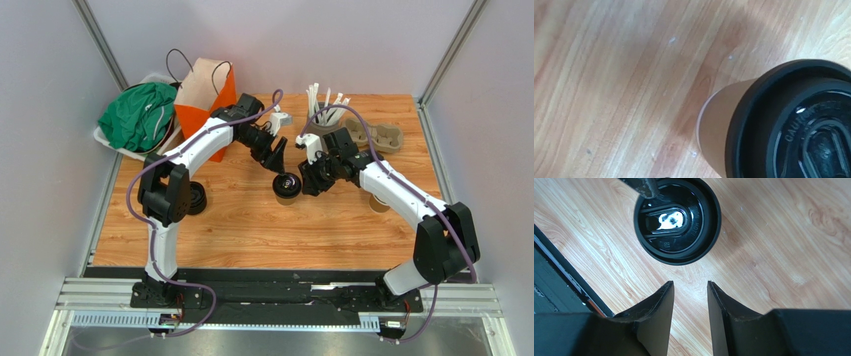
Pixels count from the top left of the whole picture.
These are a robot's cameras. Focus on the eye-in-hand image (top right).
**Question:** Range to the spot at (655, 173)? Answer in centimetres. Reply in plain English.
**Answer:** The range from the camera to the spot at (655, 173) is 26 centimetres.

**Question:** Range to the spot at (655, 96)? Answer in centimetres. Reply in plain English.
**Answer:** The range from the camera to the spot at (655, 96) is 25 centimetres.

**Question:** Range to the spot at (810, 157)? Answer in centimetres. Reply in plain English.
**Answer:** The range from the camera to the spot at (810, 157) is 17 centimetres.

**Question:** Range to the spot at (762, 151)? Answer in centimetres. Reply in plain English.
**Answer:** The range from the camera to the spot at (762, 151) is 16 centimetres.

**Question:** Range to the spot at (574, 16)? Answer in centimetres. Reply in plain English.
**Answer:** The range from the camera to the spot at (574, 16) is 24 centimetres.

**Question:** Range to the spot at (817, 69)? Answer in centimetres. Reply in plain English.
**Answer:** The range from the camera to the spot at (817, 69) is 18 centimetres.

